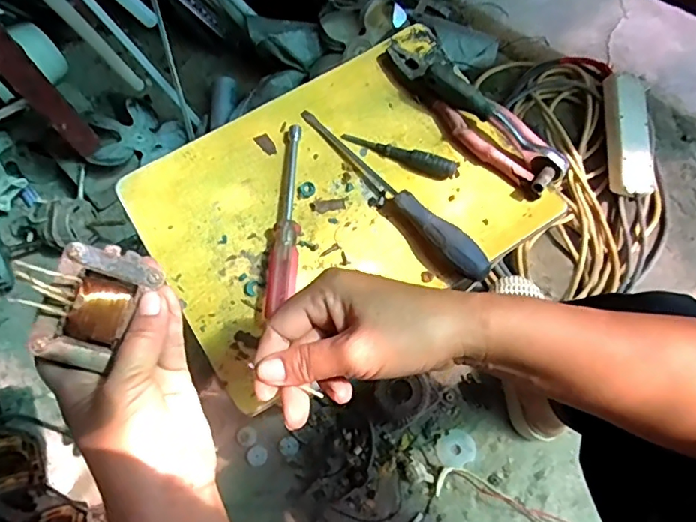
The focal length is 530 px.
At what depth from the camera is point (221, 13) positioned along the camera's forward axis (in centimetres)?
94.2

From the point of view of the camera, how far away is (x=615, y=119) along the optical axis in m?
0.936

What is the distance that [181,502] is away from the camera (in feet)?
0.895

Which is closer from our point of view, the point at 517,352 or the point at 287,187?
the point at 517,352

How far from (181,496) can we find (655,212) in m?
0.929

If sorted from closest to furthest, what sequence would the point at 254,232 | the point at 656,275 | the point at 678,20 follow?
the point at 254,232 → the point at 656,275 → the point at 678,20

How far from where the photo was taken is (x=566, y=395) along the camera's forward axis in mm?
316

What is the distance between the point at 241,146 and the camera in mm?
478

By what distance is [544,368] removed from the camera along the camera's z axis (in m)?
0.304

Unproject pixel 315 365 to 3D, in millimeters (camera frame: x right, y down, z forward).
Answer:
(-18, 58, 295)

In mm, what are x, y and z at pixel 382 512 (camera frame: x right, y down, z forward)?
(50, 371, 781)

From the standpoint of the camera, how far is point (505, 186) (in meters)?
0.473

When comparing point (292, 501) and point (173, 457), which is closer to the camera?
point (173, 457)

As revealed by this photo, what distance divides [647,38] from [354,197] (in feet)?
3.039

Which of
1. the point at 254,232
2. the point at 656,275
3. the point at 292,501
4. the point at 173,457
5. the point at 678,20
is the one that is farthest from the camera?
the point at 678,20

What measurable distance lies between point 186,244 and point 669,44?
3.507 ft

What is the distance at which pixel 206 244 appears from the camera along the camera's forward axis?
449mm

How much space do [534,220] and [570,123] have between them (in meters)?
0.639

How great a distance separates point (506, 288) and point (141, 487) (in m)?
0.680

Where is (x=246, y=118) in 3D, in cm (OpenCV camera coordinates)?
(-9.4, -13.2, 48.9)

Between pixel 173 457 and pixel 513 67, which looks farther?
pixel 513 67

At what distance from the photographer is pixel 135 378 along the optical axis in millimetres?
279

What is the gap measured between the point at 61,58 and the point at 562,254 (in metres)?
0.917
